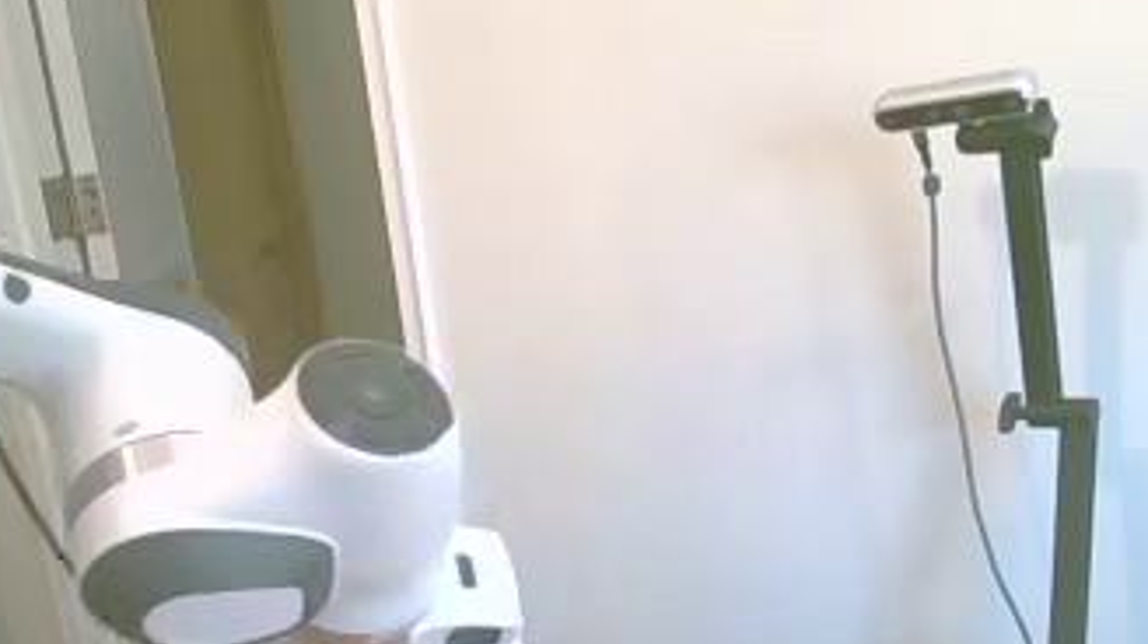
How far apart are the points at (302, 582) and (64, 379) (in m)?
0.152
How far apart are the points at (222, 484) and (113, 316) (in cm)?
11.2
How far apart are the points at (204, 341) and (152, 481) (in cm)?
9.5
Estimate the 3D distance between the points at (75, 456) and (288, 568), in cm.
11.3
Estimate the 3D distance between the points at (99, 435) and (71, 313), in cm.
6.0
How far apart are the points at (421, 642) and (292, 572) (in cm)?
11.8
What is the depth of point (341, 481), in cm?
58.9
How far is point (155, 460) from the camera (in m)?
0.596
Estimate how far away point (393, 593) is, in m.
0.660
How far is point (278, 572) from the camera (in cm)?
59.6
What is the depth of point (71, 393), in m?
0.637
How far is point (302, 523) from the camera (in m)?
0.600
